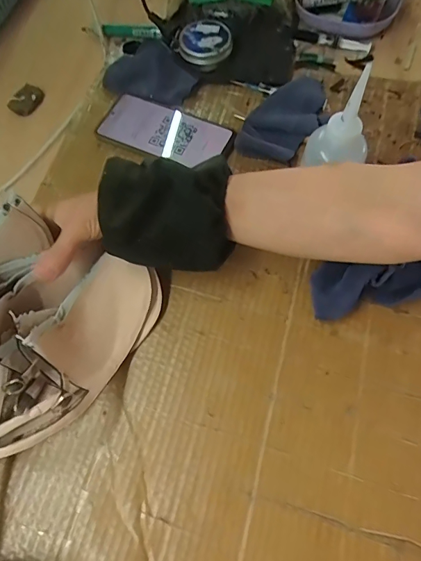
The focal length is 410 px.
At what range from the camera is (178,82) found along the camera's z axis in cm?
52.7

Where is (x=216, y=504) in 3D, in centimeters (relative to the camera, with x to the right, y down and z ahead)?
(0.5, 19.2, 35.0)

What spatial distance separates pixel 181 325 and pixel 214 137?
0.792 feet

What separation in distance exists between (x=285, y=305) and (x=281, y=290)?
0.056 ft

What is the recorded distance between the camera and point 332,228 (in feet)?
1.073

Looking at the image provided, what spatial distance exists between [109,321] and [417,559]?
32.9 centimetres

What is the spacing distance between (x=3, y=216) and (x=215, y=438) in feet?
0.868

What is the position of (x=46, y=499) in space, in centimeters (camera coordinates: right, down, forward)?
(-14.2, 19.0, 35.5)

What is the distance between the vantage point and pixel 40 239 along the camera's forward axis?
0.373 m

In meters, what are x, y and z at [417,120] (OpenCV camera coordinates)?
(0.254, -0.196, 0.501)

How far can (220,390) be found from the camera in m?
0.388

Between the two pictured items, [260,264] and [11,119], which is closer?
[260,264]

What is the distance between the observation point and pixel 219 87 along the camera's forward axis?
0.538 meters

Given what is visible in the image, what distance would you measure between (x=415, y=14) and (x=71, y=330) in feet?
2.107

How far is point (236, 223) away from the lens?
364 millimetres

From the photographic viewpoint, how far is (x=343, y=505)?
0.346 meters

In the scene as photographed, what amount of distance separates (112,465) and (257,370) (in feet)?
0.518

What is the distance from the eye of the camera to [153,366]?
0.401m

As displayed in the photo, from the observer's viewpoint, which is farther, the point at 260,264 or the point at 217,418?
the point at 260,264

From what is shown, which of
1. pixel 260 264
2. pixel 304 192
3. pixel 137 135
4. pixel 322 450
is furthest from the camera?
pixel 137 135

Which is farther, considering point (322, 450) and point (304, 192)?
point (322, 450)

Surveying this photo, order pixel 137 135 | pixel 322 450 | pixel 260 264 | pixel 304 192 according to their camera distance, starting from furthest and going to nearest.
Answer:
pixel 137 135 > pixel 260 264 > pixel 322 450 > pixel 304 192

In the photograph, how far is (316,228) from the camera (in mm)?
334
